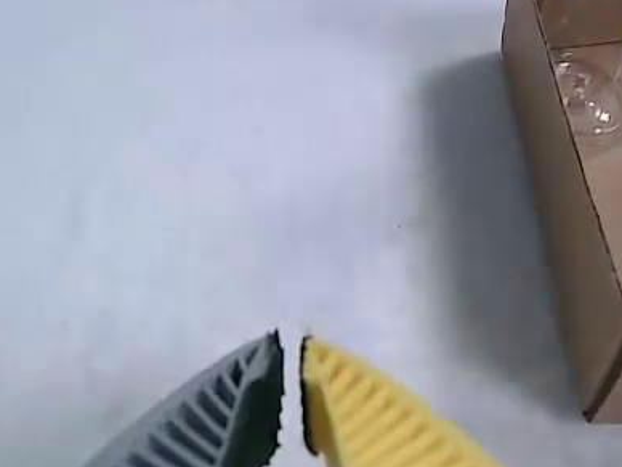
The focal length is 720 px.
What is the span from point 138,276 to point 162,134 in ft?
0.212

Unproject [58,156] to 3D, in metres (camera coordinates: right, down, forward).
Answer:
(-0.094, -0.029, 0.273)

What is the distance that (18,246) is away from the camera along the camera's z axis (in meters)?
0.249

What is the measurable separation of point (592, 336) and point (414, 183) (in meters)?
0.088

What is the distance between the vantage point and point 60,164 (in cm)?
27.1

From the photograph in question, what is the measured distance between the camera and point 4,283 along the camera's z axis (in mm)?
241

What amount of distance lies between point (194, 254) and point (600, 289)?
128 millimetres

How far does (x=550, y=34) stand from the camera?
0.239 metres

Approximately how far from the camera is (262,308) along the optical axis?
0.226 m

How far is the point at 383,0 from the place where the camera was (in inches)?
12.28

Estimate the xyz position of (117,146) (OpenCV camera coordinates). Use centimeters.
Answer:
(-7.3, -3.3, 27.4)

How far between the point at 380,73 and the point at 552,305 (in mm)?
118

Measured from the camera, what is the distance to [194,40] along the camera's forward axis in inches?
12.09

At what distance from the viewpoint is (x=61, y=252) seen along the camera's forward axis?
24.6 cm

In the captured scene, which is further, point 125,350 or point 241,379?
point 125,350

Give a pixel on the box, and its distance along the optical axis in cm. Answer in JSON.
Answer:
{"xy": [569, 199], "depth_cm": 19.6}

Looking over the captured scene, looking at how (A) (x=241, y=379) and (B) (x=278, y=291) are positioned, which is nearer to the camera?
(A) (x=241, y=379)

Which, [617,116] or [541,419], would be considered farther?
[617,116]
